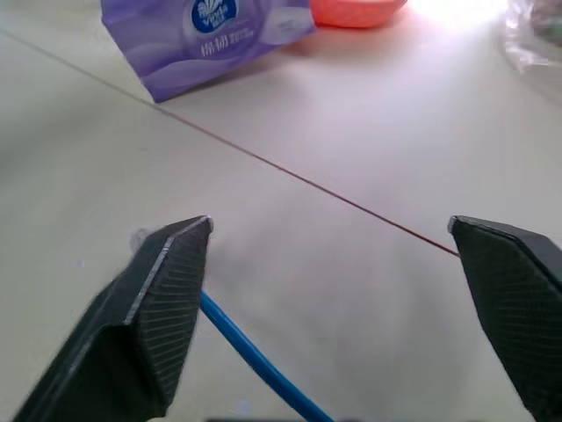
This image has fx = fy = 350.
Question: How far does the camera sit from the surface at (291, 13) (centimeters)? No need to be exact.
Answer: 23 centimeters

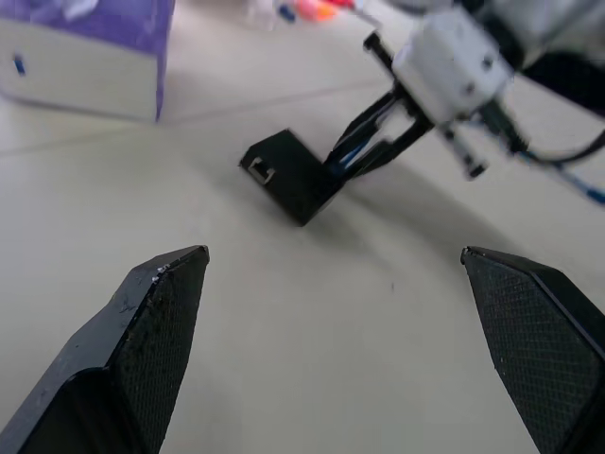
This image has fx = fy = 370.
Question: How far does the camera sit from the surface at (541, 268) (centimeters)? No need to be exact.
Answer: 8 centimeters

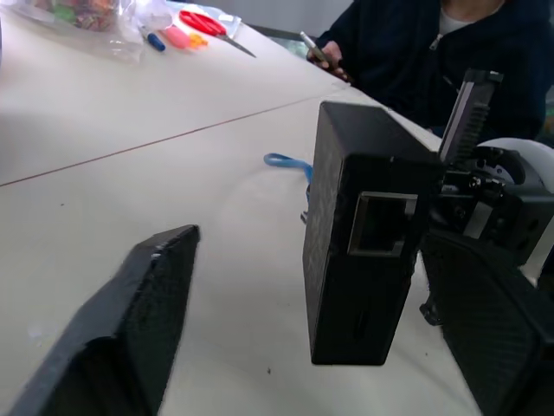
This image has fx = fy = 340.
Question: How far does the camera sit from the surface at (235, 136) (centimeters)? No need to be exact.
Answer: 36 centimeters

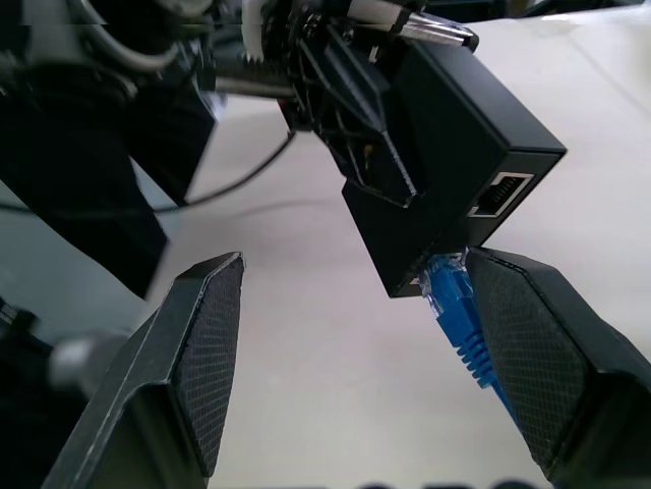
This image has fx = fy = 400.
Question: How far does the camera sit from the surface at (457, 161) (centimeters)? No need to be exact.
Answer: 9 centimeters

